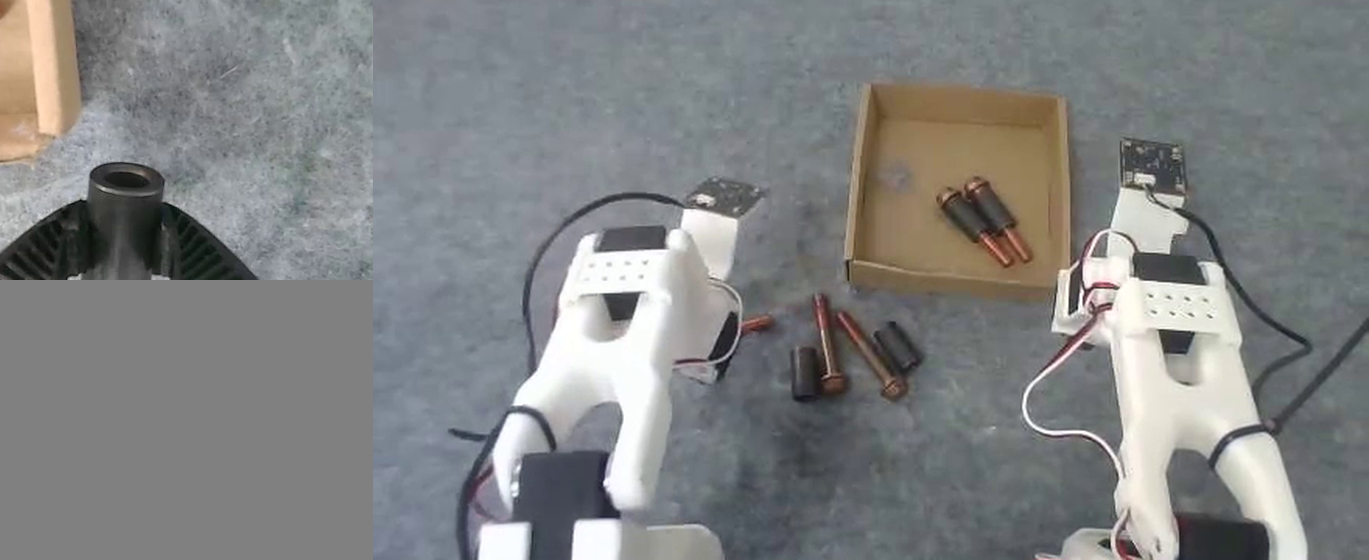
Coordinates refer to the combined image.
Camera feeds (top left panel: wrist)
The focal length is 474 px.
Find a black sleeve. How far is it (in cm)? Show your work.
Position in the image: (122, 231)
Edge pixels: (93, 237), (162, 243)
Size in pixels = √((162 - 93)² + (243 - 237)²) = 69 px
Physical size ≈ 1.7 cm
Depth = focal length · physical size / size in pixels = 474 · 1.7 / 69 = 11.7 cm
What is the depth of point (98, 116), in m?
0.149
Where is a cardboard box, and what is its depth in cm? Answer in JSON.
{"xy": [48, 15], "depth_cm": 10.9}
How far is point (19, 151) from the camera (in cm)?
11.1
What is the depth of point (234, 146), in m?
0.149
